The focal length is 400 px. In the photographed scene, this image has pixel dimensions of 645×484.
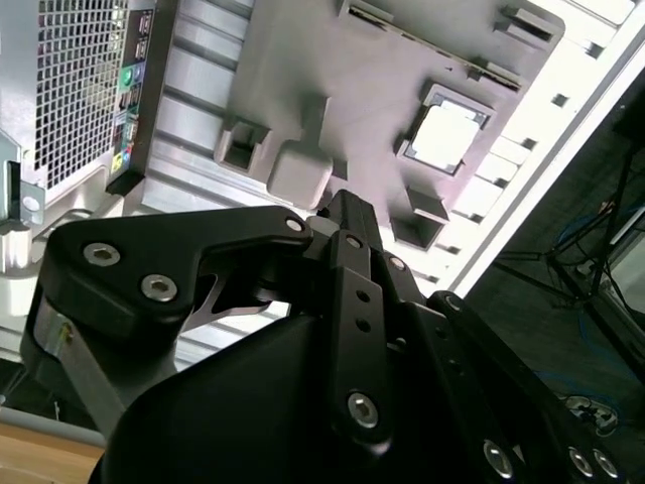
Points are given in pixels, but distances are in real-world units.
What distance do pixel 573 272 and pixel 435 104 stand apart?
1.306 metres

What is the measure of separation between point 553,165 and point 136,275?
0.369m

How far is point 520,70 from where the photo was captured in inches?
11.93

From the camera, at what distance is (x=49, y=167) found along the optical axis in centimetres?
22.9

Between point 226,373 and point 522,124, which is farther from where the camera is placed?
point 522,124

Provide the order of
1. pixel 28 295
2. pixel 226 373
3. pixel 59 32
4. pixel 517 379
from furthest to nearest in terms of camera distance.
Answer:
pixel 28 295, pixel 59 32, pixel 517 379, pixel 226 373

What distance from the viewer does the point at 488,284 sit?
1.420m

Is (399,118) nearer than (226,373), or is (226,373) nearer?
(226,373)

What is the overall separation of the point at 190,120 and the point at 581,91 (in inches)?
12.61

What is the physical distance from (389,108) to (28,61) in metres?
0.238

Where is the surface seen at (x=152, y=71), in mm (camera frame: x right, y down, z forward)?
(-129, -128, 302)

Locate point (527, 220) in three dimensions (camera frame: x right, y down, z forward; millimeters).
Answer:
(667, -60, 1283)

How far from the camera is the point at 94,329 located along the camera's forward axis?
0.072 metres

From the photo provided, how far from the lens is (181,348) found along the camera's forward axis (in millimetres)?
484

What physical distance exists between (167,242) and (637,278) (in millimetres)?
1550

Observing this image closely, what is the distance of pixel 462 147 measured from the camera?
1.051 ft

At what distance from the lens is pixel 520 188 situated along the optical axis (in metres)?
0.359

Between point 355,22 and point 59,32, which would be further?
point 355,22

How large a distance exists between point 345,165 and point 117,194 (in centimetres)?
18.7

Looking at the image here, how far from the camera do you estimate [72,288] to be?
0.231ft

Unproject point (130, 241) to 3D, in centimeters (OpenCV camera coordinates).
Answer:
(-3.9, 0.1, 8.2)

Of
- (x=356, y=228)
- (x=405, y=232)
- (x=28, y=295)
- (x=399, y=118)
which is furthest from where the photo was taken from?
(x=405, y=232)

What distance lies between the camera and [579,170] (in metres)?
1.196
